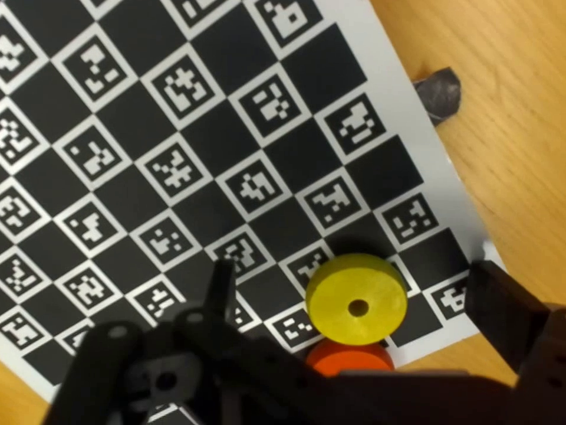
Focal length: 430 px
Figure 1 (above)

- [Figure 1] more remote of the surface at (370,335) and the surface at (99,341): the surface at (370,335)
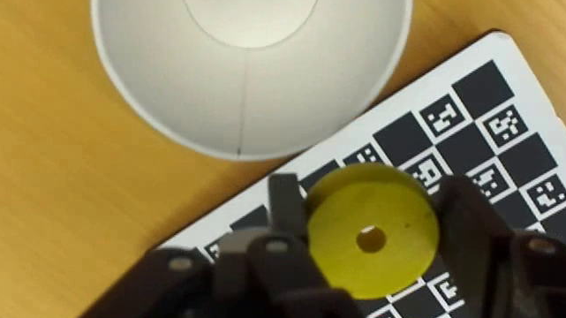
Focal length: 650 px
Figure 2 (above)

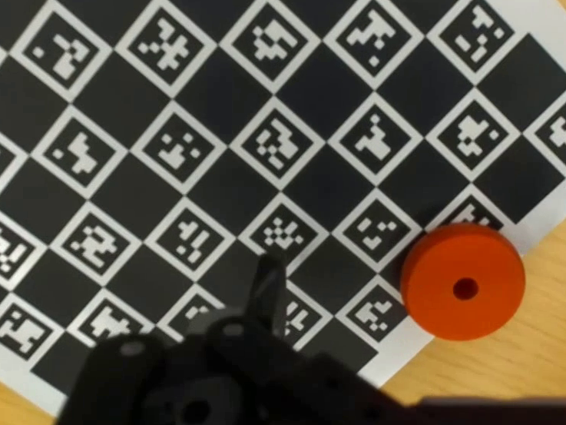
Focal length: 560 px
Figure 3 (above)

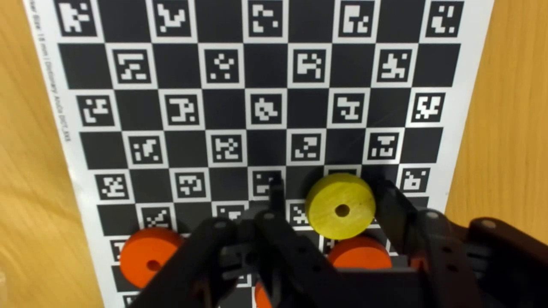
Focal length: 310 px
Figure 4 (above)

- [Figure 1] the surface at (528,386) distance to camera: 8cm
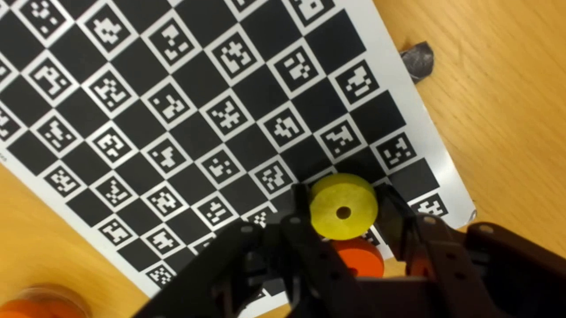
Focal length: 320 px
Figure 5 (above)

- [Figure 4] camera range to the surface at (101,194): 16cm
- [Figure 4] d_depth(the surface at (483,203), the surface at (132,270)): 4cm
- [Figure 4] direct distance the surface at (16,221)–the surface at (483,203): 28cm
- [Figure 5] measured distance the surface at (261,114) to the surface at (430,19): 9cm
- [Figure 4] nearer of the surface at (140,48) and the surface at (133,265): the surface at (140,48)
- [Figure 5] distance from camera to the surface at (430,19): 15cm
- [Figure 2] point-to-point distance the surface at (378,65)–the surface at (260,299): 10cm
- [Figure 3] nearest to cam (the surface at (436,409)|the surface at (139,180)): the surface at (436,409)
